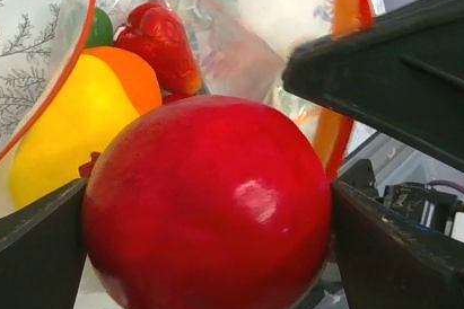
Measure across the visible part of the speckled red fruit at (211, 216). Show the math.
Real span ≈ 6.8 cm
Opposite edges: (103, 279), (316, 156)
Span in pixels = √((316 - 103)² + (279 - 156)²) = 246 px
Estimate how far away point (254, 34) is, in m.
0.450
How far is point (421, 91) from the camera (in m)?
0.139
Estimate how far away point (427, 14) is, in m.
0.130
